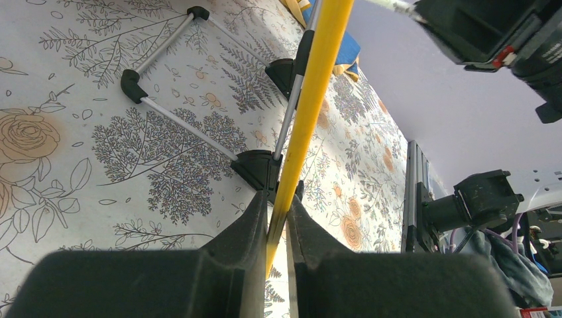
- Need depth of the point at 159,87 from the camera.
Options: 226mm | 1479mm | 423mm | 791mm
- 226mm
- Find the distance between the point at 425,38 and the camera.
Options: 1717mm | 685mm | 1085mm | 433mm
- 685mm
- What's the distance between the point at 423,235 and the point at 43,86?
Options: 262mm | 1096mm | 536mm
- 536mm
